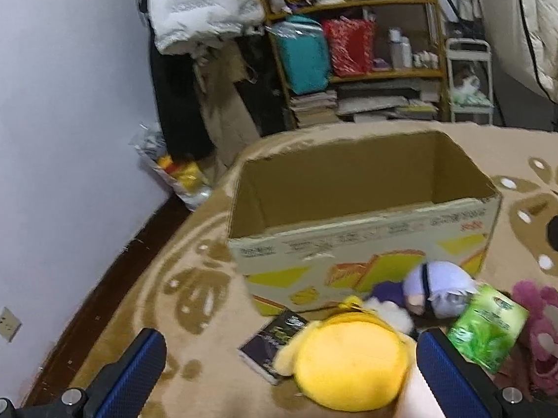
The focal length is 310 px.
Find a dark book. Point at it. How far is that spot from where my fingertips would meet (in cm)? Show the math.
Where the fingertips would meet: at (291, 323), depth ≈ 13.1 cm
Dark book: at (271, 341), depth ≈ 26.4 cm
Ahead = object depth - fingertip depth = 26.4 - 13.1 = 13.3 cm
Right of the fingertips ≈ -1.7 cm
Down from the fingertips ≈ 5.3 cm
Straight-line distance = √(ahead² + right² + down²) = √(13.3² + (-1.7)² + 5.3²) = 14.4 cm
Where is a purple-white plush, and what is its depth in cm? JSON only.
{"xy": [439, 285], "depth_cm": 22.5}
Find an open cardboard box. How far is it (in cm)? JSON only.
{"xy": [365, 238], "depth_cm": 24.0}
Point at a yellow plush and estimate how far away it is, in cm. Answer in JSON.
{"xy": [350, 366], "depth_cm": 20.4}
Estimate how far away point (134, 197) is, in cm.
118.3
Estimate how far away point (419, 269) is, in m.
0.249
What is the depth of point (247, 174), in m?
0.351
